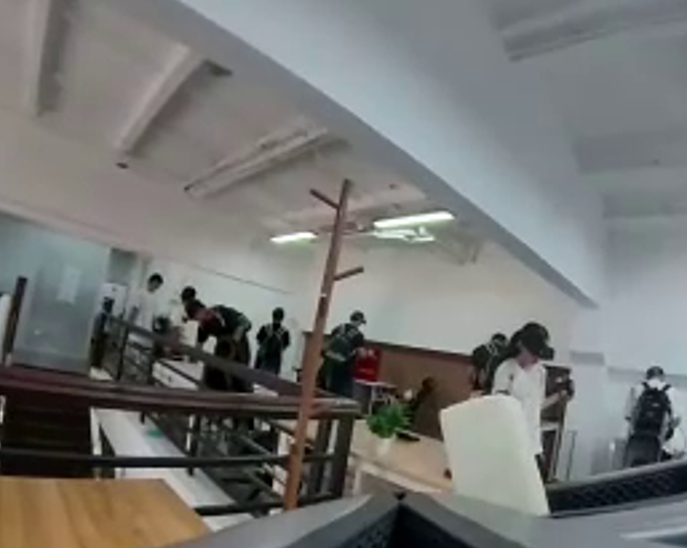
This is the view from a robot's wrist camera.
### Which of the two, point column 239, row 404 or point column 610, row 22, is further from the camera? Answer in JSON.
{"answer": "point column 610, row 22"}

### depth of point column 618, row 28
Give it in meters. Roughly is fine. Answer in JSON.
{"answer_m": 1.8}

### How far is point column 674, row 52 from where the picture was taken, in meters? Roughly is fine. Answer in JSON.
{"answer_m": 2.0}

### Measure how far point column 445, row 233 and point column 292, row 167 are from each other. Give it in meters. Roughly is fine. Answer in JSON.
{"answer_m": 2.1}

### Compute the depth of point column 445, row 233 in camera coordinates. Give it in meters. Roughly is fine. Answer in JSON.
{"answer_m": 5.0}

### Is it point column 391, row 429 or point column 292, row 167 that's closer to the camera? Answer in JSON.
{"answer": "point column 391, row 429"}

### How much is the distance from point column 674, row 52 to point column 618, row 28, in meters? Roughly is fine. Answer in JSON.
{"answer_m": 0.6}

